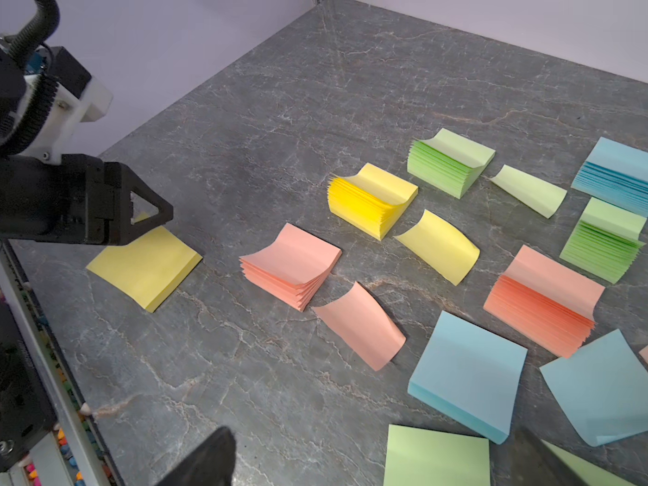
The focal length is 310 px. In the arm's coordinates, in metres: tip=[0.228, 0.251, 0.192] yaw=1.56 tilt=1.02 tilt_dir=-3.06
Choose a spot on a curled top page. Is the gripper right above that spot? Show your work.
Curled top page: at (543, 274)
Spot straight below the gripper: (399, 466)
Offset right in the image: about 0.142 m
Offset up in the image: about 0.149 m
Image right, in the arm's axes = (cos(yaw), sin(yaw)) = (cos(1.56), sin(1.56)) = (0.011, 1.000)
Image up, in the arm's axes = (-sin(yaw), cos(yaw)) = (-1.000, 0.011)
Move = offset right * image right + offset up * image up = 0.142 * (0.011, 1.000) + 0.149 * (-1.000, 0.011) = (-0.147, 0.144) m
Goal = tip + move = (0.228, 0.251) + (-0.147, 0.144) = (0.081, 0.395) m
Length of the move = sqrt((-0.147)^2 + 0.144^2) = 0.206 m
Lined up (within 0.02 m)? 0.206 >= 0.02, so no
